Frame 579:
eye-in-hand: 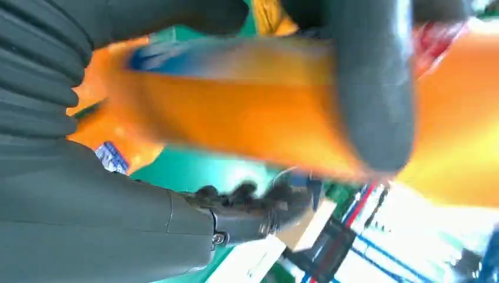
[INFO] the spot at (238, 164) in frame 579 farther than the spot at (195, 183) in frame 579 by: 0.091 m.
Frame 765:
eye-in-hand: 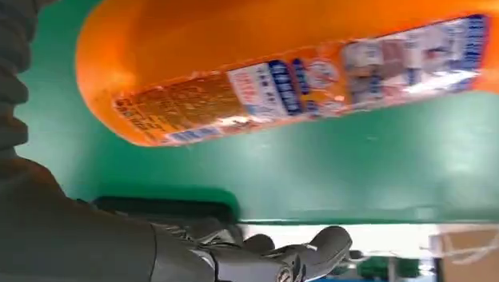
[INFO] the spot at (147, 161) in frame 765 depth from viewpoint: 0.429 m.
